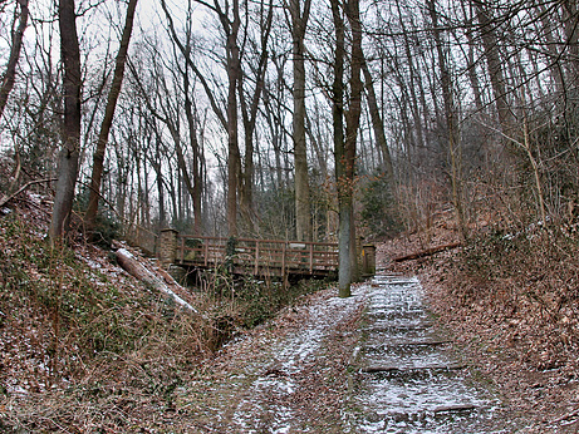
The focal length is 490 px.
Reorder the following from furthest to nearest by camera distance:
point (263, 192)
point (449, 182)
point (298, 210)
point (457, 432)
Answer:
1. point (263, 192)
2. point (449, 182)
3. point (298, 210)
4. point (457, 432)

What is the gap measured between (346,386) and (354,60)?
26.7 feet

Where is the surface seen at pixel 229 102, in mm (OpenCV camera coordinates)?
(-2187, -4169, 17985)

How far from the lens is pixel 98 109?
25627mm

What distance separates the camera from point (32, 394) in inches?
188

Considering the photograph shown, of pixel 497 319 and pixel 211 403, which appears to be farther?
pixel 497 319

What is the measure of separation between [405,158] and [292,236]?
671 centimetres

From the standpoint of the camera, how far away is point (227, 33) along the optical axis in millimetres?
18354

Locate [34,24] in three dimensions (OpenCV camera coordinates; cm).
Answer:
(-895, -676, 1751)

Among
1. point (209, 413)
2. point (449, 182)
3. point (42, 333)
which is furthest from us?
point (449, 182)

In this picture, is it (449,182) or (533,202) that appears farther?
(449,182)

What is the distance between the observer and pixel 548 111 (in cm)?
573

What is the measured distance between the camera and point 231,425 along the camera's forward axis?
476 centimetres

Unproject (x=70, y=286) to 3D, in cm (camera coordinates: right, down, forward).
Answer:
(-331, 106, 743)

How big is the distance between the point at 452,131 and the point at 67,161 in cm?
1051

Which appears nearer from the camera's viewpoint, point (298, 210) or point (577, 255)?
point (577, 255)

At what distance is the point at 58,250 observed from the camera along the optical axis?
7220 mm

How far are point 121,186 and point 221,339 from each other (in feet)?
75.9

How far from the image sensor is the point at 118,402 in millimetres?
4924

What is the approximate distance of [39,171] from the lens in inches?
532

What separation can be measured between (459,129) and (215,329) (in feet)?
30.5

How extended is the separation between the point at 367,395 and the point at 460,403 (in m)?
0.98

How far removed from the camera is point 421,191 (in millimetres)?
18660
